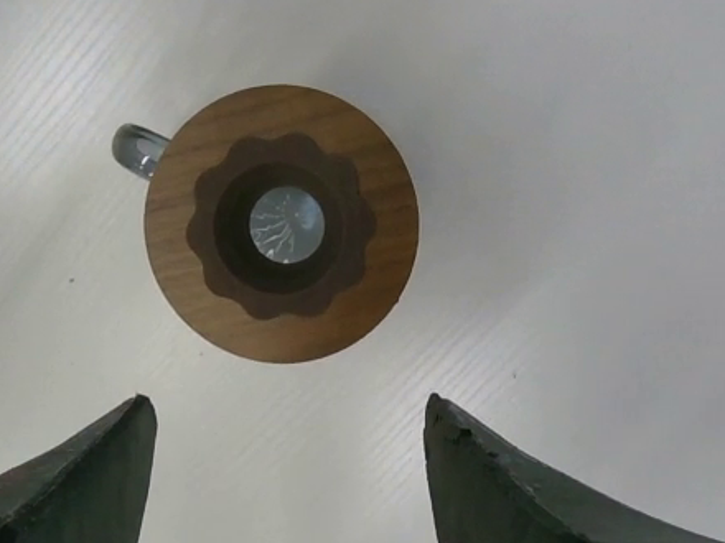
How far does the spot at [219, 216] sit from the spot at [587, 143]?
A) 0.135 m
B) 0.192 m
B)

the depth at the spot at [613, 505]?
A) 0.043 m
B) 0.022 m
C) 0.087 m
C)

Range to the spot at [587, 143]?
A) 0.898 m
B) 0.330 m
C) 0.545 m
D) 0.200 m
B)

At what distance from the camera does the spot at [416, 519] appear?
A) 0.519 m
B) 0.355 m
B)

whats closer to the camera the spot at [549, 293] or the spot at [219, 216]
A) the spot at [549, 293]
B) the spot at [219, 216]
B)

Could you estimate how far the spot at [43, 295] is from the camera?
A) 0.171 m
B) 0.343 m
B)

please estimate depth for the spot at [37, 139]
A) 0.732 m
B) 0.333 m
B)

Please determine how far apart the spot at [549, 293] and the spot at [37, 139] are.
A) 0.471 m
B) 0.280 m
B)

